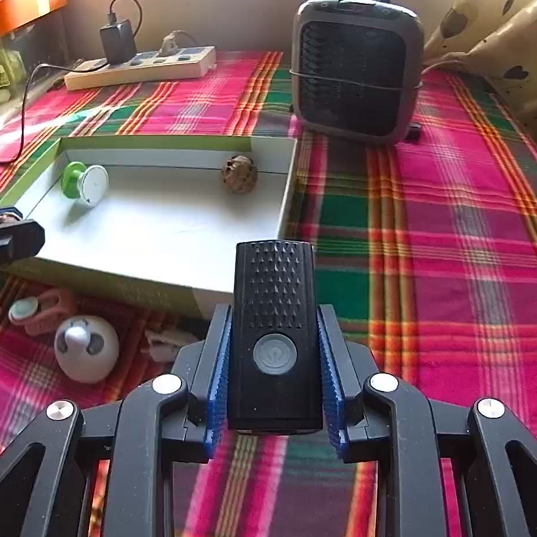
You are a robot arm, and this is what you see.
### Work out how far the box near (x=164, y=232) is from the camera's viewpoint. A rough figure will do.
Somewhere near 26 cm.

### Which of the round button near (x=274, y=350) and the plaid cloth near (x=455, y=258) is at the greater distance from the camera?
The plaid cloth, I'd say.

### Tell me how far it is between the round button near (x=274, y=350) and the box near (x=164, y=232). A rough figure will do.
Somewhere around 18 cm.

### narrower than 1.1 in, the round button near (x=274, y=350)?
yes

